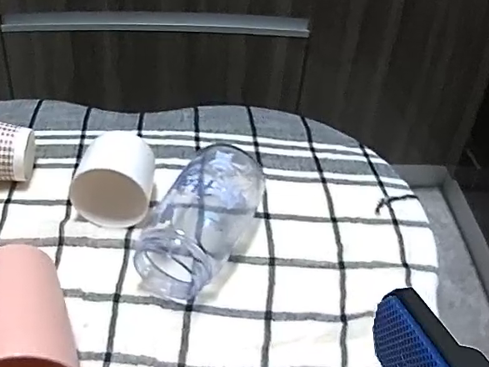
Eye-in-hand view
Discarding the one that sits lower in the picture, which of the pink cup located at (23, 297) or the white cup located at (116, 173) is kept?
the white cup

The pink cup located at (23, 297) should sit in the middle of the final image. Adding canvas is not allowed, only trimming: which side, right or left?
right

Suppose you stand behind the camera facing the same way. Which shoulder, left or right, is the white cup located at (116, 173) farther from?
right

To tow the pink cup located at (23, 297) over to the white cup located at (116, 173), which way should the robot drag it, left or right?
right

